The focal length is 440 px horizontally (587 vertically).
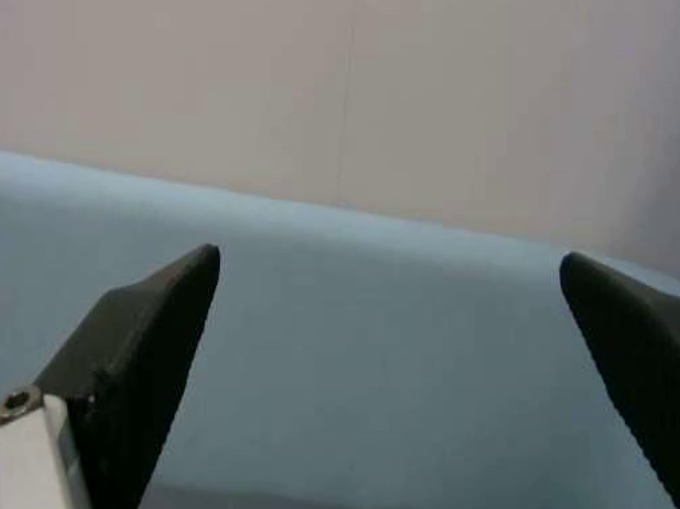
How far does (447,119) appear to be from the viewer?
770 mm

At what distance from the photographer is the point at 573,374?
739 millimetres

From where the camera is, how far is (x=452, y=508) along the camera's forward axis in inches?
30.82

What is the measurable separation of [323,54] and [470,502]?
25.78 inches

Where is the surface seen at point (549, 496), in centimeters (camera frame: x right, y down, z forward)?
(38.8, 33.7, 78.3)

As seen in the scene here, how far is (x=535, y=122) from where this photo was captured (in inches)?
30.54

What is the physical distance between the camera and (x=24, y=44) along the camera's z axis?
72.6 cm

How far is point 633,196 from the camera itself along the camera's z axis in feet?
2.646

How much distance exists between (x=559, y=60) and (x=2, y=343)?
979mm

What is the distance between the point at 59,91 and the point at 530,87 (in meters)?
0.809

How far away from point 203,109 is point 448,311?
48.8cm

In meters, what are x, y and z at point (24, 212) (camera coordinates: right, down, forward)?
(-0.455, -0.046, 0.638)

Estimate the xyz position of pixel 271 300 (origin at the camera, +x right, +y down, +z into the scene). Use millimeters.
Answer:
(-106, 54, 682)

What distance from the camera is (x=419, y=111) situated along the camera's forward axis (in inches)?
30.15

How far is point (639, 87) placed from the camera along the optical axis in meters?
0.768

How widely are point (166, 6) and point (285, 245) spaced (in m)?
0.359

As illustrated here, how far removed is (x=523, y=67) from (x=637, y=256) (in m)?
0.369

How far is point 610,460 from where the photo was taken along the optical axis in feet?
2.524
